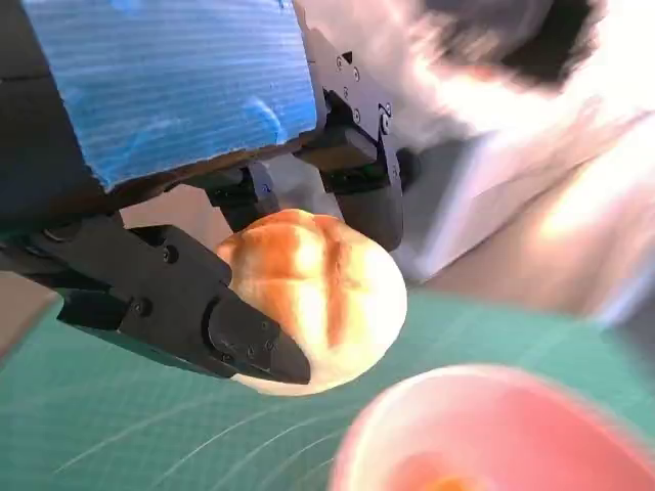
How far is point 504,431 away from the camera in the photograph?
275 mm

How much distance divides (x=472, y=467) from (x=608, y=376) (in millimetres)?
268

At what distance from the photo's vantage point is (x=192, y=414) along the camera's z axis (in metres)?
0.289

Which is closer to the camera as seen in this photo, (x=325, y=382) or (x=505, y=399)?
(x=325, y=382)

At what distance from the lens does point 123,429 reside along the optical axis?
0.880 ft

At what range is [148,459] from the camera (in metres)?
0.256

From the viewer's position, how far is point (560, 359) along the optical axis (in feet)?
1.469

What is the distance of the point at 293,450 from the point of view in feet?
0.936

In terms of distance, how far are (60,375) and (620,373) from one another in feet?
1.818

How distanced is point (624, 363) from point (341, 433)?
0.379 m

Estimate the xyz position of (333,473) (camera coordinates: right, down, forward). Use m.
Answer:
(0.005, 0.157, 0.278)

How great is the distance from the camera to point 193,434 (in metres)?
0.277

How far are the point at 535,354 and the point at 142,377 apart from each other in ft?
1.309

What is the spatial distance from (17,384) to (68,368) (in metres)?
0.030

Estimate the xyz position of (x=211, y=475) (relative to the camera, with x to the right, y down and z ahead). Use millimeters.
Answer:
(-74, 147, 257)

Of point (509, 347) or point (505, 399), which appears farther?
point (509, 347)

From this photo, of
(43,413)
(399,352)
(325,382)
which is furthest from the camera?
(399,352)

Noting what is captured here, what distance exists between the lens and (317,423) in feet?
1.007

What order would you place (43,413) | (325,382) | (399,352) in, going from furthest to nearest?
(399,352) → (43,413) → (325,382)

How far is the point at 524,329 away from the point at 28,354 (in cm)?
49.5

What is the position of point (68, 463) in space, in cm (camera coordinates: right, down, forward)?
(-15.8, 13.2, 24.3)

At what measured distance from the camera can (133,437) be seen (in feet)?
0.871

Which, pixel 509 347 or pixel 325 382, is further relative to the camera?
pixel 509 347
